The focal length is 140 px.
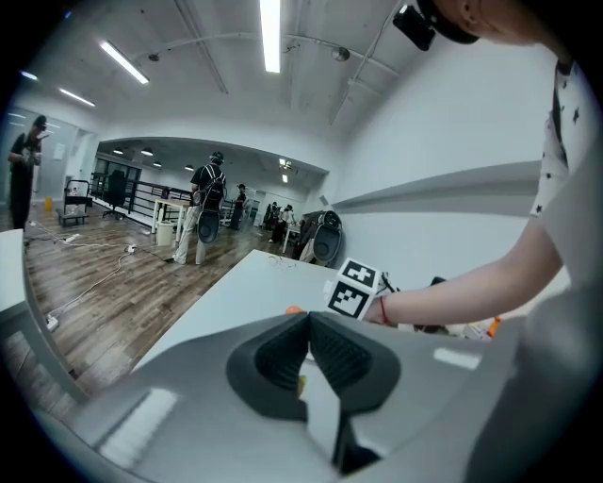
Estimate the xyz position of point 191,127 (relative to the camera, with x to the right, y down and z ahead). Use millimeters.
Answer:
(-2166, -2191, 1866)

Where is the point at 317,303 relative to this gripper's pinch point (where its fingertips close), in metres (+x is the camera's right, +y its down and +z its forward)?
(0.038, 0.169, 0.374)

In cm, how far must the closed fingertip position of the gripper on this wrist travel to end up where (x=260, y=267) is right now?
58.2

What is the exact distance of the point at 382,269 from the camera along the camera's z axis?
1.033m

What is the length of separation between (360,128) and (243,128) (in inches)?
78.48

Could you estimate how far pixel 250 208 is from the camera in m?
4.133

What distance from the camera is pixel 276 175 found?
408.5 cm

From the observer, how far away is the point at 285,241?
3494 mm

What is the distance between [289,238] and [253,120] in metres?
2.876

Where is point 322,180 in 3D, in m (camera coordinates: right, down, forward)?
(0.372, -1.226, 2.725)

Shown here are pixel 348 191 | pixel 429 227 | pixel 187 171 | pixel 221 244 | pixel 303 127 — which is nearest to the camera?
pixel 429 227

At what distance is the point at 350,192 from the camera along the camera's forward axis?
66.36 inches

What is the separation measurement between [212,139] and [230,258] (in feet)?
7.224

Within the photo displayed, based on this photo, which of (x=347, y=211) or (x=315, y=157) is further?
(x=315, y=157)

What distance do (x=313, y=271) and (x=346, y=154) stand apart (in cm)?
232.9

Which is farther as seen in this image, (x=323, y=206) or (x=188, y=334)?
(x=323, y=206)

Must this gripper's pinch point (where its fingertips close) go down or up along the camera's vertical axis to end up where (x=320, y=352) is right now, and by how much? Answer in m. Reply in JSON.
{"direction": "down", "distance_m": 0.028}

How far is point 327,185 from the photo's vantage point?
2390mm

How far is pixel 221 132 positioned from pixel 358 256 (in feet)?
9.902

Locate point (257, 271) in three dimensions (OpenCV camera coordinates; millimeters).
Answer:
(-204, 131, 599)

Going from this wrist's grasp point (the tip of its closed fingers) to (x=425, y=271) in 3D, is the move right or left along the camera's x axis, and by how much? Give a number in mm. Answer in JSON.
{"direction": "right", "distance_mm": 692}

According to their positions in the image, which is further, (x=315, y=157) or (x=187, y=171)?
(x=187, y=171)

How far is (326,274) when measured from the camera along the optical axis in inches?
32.04

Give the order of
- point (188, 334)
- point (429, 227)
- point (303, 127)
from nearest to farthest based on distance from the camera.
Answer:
point (188, 334), point (429, 227), point (303, 127)

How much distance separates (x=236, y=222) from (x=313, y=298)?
419.3cm

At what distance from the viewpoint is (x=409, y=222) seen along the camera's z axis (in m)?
0.883

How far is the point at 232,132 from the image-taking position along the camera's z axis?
2025mm
